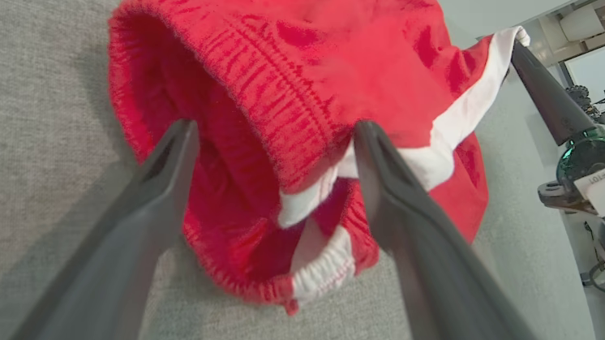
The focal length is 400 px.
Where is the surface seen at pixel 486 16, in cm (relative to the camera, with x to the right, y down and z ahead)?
(42.2, -35.1, 90.7)

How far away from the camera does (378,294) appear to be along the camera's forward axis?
197 mm

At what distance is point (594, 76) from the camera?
10.184 ft

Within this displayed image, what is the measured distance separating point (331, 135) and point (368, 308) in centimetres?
11.0

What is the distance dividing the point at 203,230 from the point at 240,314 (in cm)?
3.4

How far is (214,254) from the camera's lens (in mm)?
122

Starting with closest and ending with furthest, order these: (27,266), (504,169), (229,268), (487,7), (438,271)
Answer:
(438,271) → (27,266) → (229,268) → (504,169) → (487,7)

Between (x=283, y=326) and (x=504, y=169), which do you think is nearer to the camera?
(x=283, y=326)

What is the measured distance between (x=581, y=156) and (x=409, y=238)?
23.9 centimetres

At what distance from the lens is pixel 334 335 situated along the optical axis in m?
0.169

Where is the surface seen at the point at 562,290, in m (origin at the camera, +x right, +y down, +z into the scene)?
(0.270, 0.124, 0.455)

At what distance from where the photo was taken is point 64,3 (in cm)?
11.2

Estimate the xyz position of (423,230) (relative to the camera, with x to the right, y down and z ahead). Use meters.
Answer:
(0.022, 0.011, 0.078)

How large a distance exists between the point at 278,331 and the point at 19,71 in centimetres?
11.8

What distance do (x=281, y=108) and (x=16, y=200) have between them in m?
0.071

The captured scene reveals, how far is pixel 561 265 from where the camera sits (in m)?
0.480

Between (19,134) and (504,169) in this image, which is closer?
(19,134)

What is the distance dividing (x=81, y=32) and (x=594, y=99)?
3.607 m

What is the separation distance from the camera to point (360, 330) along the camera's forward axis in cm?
18.2

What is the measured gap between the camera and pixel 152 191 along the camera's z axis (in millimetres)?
80

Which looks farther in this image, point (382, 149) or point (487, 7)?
point (487, 7)

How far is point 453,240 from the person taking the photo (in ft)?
0.252

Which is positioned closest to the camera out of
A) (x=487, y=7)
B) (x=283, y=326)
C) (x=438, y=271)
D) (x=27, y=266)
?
(x=438, y=271)
